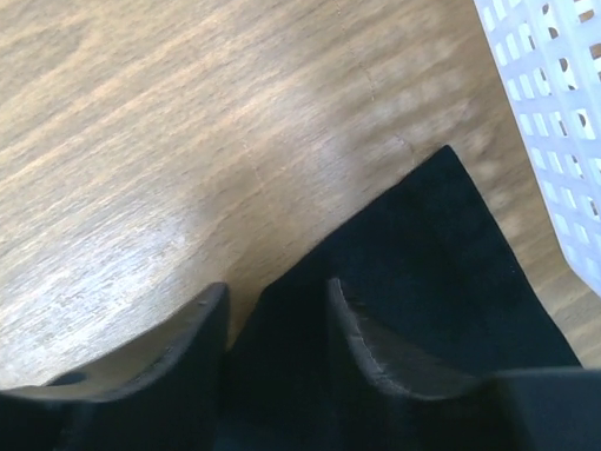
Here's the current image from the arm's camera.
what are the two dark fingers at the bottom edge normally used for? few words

gripping and picking things up

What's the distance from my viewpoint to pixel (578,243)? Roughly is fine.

Its depth is about 15 cm.

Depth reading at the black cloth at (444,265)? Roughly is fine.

16 cm.

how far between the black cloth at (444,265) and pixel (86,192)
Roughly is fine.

I'd say 12 cm.

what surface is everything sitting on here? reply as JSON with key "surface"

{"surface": "brown wood-grain surface"}

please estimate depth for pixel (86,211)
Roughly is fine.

Around 15 cm.

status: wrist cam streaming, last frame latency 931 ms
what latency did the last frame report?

The last frame's latency was 931 ms.

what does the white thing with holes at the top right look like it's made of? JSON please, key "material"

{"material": "plastic"}

